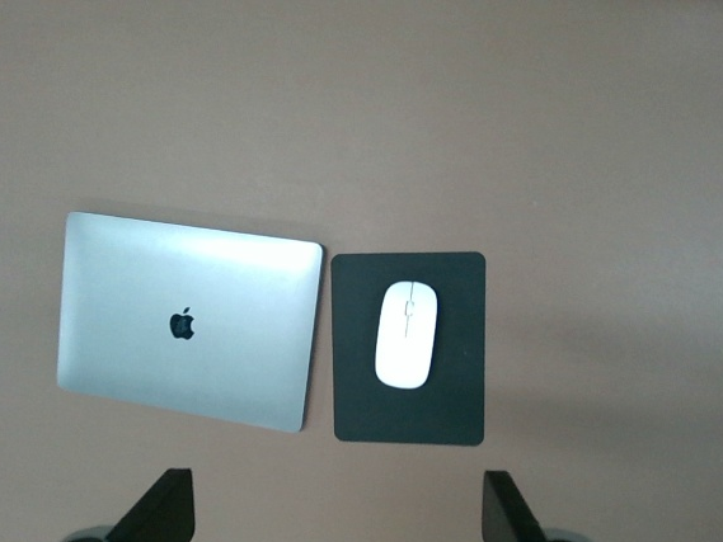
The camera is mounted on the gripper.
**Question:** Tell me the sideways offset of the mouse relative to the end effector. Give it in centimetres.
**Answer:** right 4.9 cm

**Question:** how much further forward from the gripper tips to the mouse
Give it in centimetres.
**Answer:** 35.7 cm

